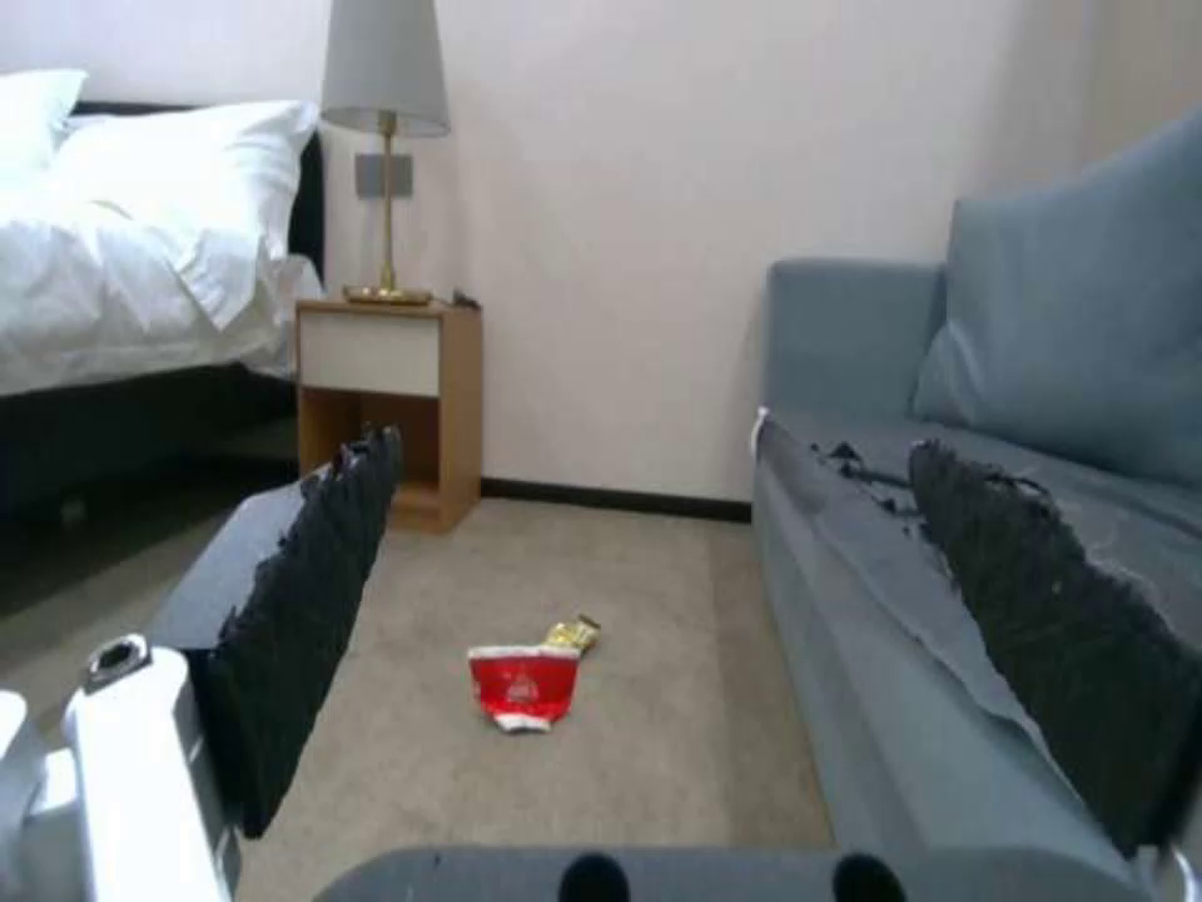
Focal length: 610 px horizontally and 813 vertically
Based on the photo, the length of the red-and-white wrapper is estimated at 15.1 centimetres.
